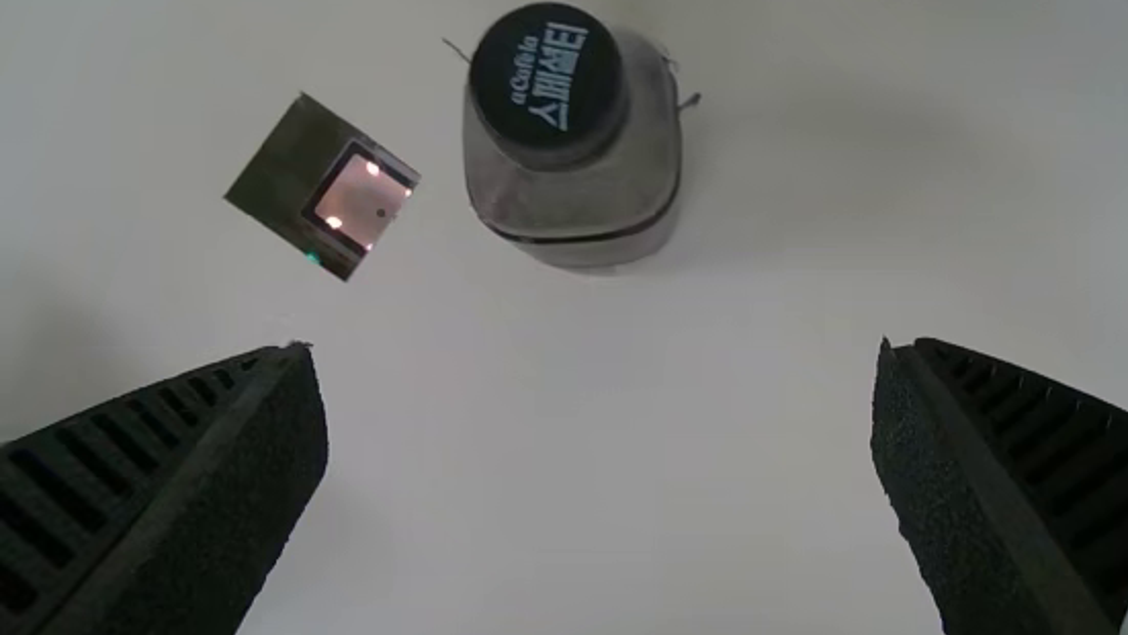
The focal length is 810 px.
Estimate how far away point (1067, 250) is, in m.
0.36
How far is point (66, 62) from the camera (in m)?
0.37
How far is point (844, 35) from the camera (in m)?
0.37
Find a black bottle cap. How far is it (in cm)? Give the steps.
Position in the image: (547, 66)
Edge pixels: (514, 11), (586, 156)
Size in pixels = sqrt((586 - 514)^2 + (156 - 11)^2) = 162 px
Physical size ≈ 4.0 cm
Depth = focal length * physical size / size in pixels = 810 * 4.0 / 162 = 20.0 cm
